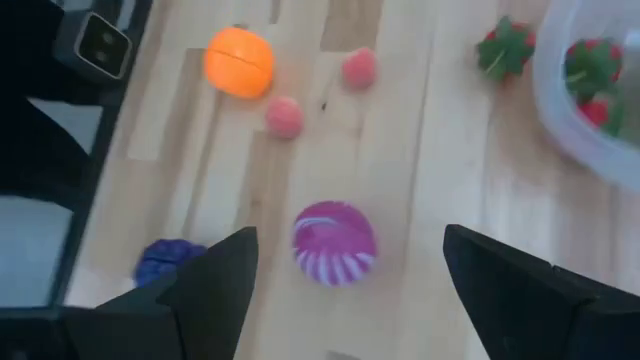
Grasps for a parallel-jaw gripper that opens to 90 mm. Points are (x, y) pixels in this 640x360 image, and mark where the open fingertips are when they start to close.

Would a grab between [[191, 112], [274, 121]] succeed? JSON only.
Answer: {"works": false, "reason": "misses"}

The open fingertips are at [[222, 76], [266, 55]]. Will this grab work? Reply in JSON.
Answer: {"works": false, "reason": "too_narrow"}

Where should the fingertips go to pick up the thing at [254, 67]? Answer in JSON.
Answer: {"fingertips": [[212, 102], [282, 43]]}

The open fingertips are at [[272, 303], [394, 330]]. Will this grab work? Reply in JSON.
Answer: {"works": false, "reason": "misses"}

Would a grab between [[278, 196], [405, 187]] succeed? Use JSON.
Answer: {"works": false, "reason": "slips"}

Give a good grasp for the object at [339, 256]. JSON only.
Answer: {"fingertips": [[328, 298], [346, 190]]}

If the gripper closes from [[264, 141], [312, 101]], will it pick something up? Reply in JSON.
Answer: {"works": true}

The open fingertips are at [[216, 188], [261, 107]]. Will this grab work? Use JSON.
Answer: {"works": false, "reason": "misses"}

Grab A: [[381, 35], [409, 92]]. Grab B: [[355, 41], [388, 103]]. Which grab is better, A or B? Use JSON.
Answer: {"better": "B", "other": "misses"}

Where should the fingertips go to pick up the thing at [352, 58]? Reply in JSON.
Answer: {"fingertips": [[329, 88], [394, 60]]}

